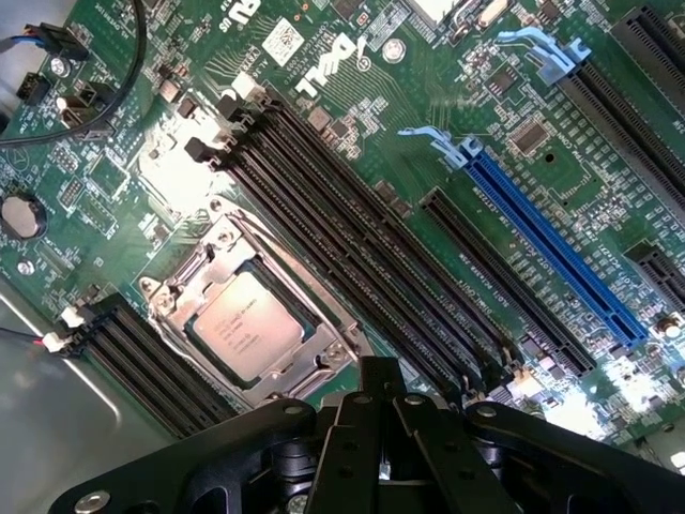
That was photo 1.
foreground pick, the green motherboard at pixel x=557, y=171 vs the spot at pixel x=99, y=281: the green motherboard at pixel x=557, y=171
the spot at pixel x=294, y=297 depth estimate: 180 millimetres
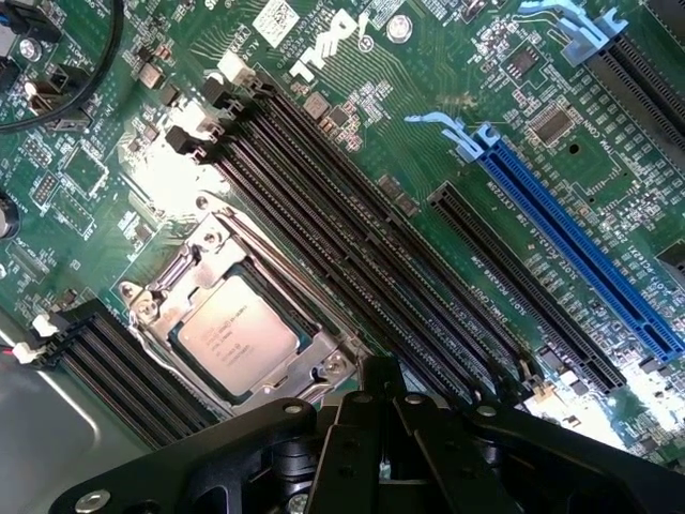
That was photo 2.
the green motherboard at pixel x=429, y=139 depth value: 140 millimetres
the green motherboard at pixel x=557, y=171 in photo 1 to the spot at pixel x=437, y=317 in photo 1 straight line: 69 millimetres
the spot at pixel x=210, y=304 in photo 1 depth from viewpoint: 187 millimetres
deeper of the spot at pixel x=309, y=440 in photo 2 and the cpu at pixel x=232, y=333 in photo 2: the cpu at pixel x=232, y=333 in photo 2
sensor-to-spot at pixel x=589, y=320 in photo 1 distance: 160 millimetres
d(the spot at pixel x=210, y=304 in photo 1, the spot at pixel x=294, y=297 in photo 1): 39 millimetres
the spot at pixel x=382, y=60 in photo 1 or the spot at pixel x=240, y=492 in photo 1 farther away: the spot at pixel x=382, y=60 in photo 1
